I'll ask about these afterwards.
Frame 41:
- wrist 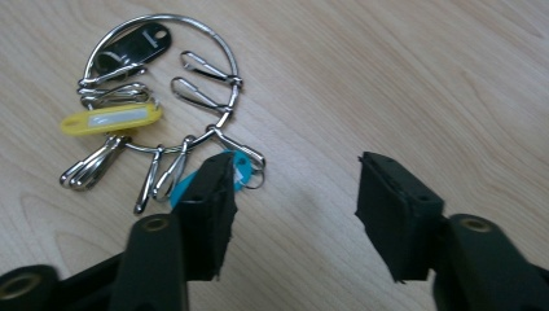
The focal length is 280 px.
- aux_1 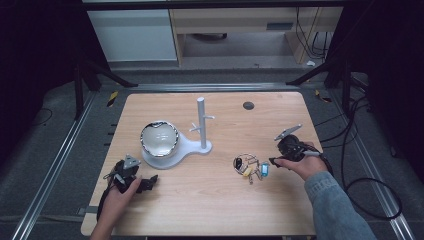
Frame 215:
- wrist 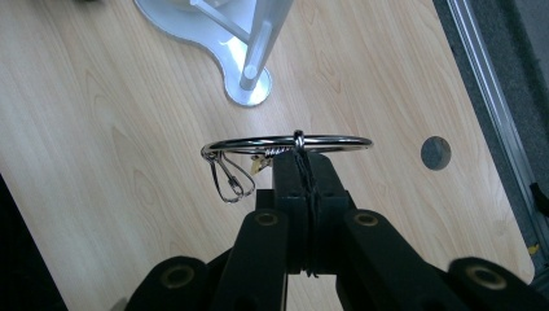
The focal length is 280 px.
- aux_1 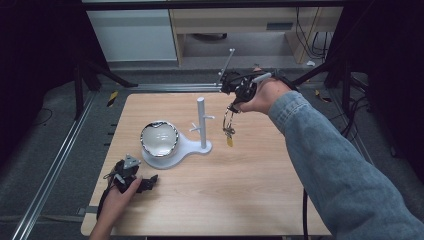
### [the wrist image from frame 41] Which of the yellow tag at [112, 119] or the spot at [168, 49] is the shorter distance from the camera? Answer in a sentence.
I'd say the yellow tag at [112, 119].

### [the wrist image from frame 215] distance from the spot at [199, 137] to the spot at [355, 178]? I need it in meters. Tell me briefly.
About 0.211 metres apart.

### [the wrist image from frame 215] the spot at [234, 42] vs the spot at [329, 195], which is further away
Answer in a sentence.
The spot at [234, 42] lies farther out.

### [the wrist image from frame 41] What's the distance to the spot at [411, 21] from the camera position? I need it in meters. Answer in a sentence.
It's about 0.180 metres away.

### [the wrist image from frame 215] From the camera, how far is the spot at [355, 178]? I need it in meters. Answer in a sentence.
It's roughly 0.383 metres from the lens.

